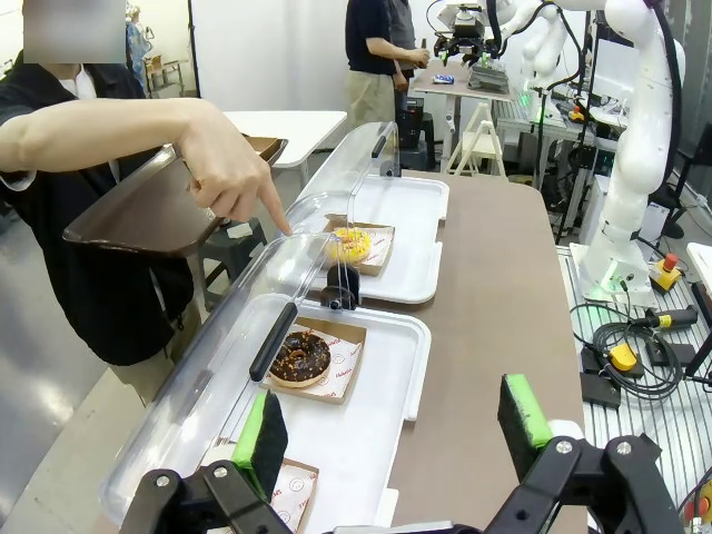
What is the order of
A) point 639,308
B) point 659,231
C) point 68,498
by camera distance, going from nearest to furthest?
point 639,308 → point 68,498 → point 659,231

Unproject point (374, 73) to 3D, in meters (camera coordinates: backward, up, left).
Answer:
(-1.769, 0.950, -0.093)

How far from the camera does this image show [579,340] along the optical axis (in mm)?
782

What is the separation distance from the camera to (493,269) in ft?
2.454

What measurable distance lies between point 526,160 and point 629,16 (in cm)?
239.9

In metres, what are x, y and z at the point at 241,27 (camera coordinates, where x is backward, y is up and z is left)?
(-1.994, 1.437, 0.661)

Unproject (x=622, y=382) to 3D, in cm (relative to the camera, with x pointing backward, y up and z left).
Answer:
(-65.2, -21.5, -52.7)

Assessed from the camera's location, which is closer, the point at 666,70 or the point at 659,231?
the point at 666,70

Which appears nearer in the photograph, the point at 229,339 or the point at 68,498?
the point at 229,339

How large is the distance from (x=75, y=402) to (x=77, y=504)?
1.757 ft

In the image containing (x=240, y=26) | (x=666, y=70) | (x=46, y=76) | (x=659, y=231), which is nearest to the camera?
(x=46, y=76)

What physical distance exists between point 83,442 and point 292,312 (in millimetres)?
1600

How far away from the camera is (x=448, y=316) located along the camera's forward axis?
2.157ft

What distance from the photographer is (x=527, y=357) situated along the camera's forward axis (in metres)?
0.581

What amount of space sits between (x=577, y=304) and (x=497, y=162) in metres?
1.093

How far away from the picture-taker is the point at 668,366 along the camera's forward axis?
0.689 m

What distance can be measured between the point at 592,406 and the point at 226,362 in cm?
66.2

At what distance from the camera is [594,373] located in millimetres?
695

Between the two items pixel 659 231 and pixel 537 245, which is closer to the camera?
pixel 537 245

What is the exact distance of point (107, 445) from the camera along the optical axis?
133.7 centimetres

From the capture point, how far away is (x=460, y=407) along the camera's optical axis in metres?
0.519

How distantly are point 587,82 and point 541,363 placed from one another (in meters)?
2.422

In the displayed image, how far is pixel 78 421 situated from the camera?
4.644ft
